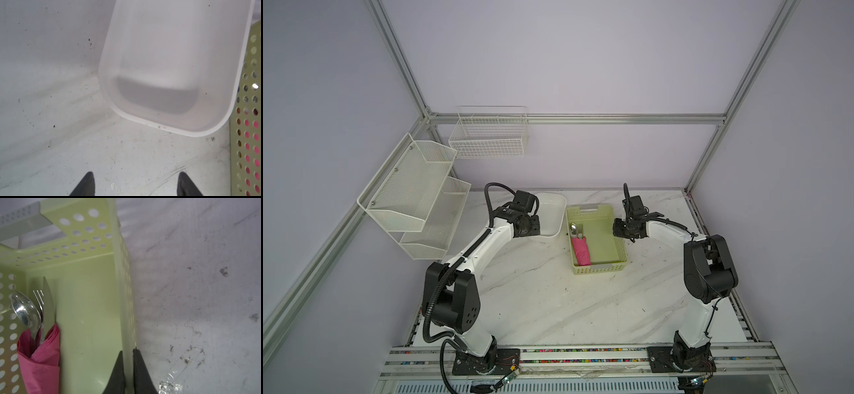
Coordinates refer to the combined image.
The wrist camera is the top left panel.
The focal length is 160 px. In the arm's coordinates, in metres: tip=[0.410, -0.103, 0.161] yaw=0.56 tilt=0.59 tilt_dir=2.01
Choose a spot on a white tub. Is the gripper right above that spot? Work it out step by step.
White tub: at (179, 29)
Going straight down, the gripper lands at: (129, 141)
Error right in the image: about 0.081 m
Error up in the image: about 0.164 m
Image right, in the arm's axes = (cos(yaw), sin(yaw)) = (cos(0.56), sin(0.56)) = (0.847, 0.531)
Image up, in the arm's axes = (-sin(yaw), cos(yaw)) = (-0.531, 0.847)
Move = error right * image right + error up * image up = 0.081 * (0.847, 0.531) + 0.164 * (-0.531, 0.847) = (-0.018, 0.182) m
Target = tip + move = (0.410, -0.103) + (-0.018, 0.182) = (0.392, 0.079) m
Length of the move = sqrt((-0.018)^2 + 0.182^2) = 0.183 m
Lined up (within 0.02 m)? 0.183 >= 0.02, so no
